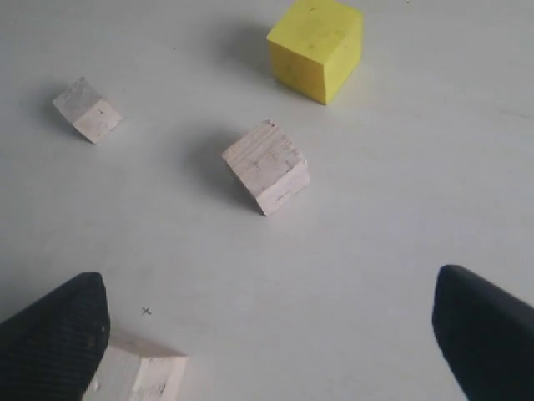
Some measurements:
* **Cam view up-or-down from the gripper axis for the yellow cube seen at (315,39):** up
* **forward distance from the jaw tips along the gripper's pointing direction to the medium-small pale cube seen at (138,369):** 0.095 m
* **pre-approach gripper alignment for the medium-small pale cube seen at (138,369):** 0.077 m to the left, 0.118 m down
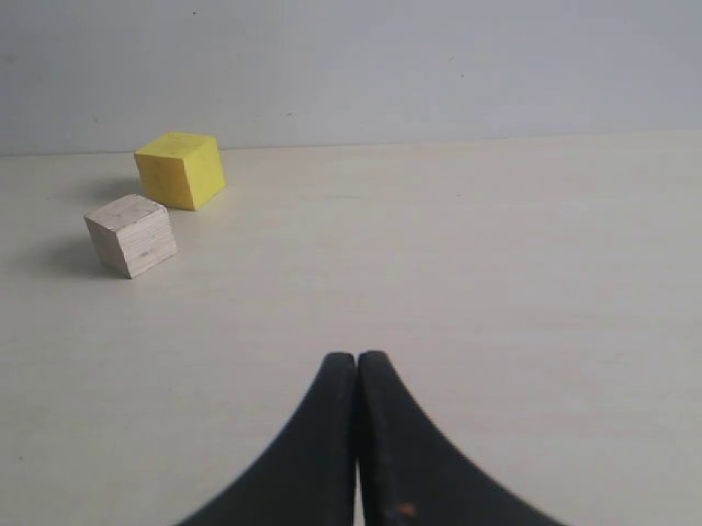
* **forward distance from the jaw tips along the gripper's pointing direction to the large pale wood cube seen at (129,230):** 0.332 m
